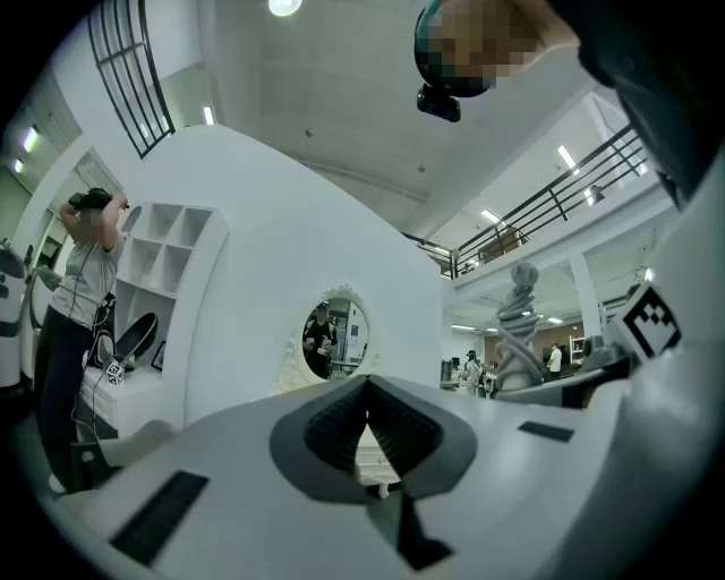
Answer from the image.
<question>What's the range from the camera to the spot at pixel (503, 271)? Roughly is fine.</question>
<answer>8 ft</answer>
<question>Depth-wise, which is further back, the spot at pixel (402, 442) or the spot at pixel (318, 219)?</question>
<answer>The spot at pixel (318, 219)</answer>
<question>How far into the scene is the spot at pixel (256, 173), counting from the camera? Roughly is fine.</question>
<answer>4 ft</answer>
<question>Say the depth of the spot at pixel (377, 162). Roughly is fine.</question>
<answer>14 ft</answer>
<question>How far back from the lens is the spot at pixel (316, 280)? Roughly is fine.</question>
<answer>4 ft</answer>
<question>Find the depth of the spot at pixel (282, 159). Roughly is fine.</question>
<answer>5 ft</answer>
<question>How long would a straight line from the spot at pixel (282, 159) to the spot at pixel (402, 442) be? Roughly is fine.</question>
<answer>7 ft</answer>
